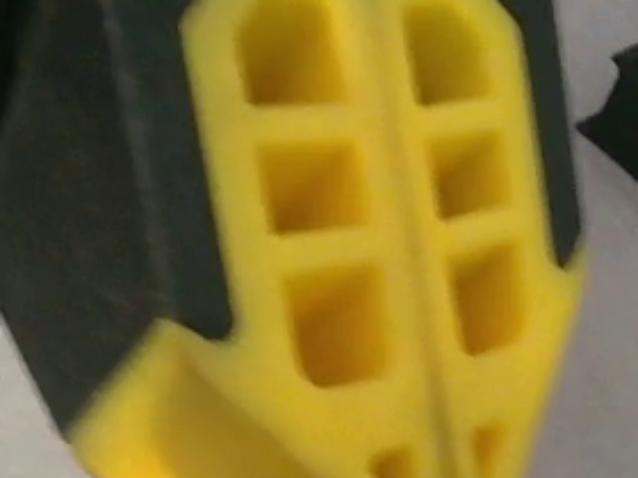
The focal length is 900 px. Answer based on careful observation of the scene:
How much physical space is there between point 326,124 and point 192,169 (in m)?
0.014

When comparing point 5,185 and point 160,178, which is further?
point 5,185

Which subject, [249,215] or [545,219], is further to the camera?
[545,219]

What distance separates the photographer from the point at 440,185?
94 millimetres

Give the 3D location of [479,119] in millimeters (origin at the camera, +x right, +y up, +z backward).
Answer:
(16, 12, -91)

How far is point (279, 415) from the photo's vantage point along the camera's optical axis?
7.4 centimetres

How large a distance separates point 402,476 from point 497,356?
0.016 m

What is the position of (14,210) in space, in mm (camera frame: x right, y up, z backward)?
(-32, 3, -94)

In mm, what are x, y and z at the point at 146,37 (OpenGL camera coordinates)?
(-13, 16, -71)

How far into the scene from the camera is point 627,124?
1.322 ft

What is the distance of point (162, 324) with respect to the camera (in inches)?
2.78

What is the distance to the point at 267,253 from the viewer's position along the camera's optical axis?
75mm

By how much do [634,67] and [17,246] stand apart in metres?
0.351

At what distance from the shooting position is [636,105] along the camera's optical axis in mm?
395

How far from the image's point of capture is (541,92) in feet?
0.316

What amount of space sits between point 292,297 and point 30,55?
0.033 metres

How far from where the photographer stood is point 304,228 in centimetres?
8.5

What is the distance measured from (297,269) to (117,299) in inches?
0.62

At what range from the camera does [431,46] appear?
93 millimetres

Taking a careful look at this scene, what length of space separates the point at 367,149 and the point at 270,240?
1.3cm
